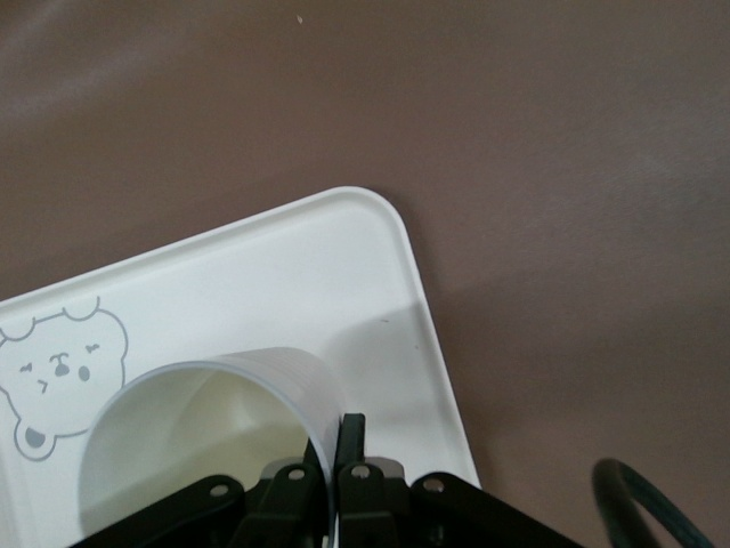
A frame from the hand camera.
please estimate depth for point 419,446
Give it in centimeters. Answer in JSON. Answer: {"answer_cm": 24}
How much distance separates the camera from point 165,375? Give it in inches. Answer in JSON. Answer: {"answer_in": 6}
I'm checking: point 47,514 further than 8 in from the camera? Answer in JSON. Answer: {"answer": true}
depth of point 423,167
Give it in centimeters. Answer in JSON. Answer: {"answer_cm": 24}
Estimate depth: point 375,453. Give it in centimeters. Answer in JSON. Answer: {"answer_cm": 24}
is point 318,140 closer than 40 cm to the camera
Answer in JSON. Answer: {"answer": true}
